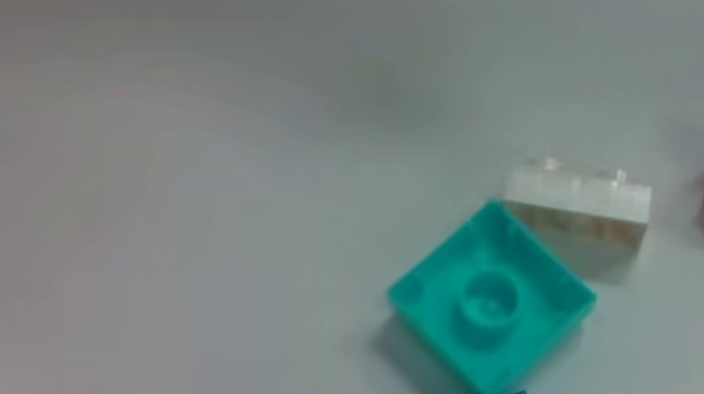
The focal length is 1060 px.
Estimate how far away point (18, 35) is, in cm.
25.7
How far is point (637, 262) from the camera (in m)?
0.233
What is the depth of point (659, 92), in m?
0.247
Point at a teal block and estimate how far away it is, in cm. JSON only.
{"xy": [491, 299], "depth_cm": 22.2}
